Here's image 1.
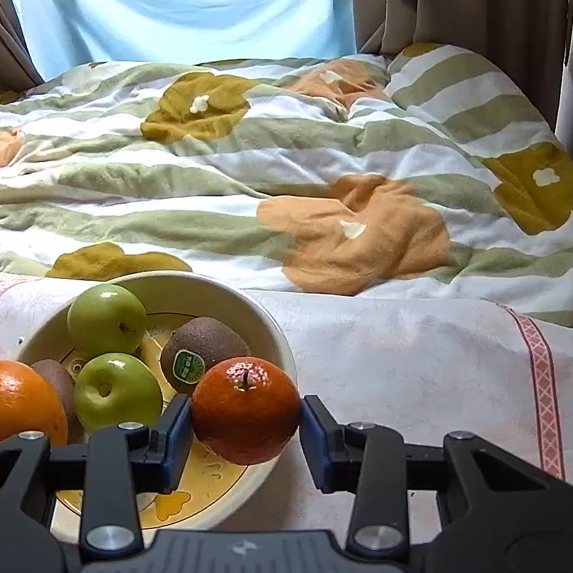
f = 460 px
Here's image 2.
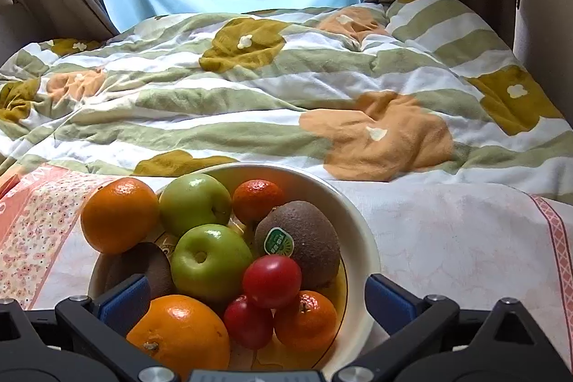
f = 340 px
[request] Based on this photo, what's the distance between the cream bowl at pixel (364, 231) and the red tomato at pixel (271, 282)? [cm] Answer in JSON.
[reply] {"value_cm": 7.3}
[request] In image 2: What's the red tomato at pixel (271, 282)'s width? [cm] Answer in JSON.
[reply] {"value_cm": 3.3}
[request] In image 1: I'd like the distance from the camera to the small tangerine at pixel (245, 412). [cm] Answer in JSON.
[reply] {"value_cm": 12.6}
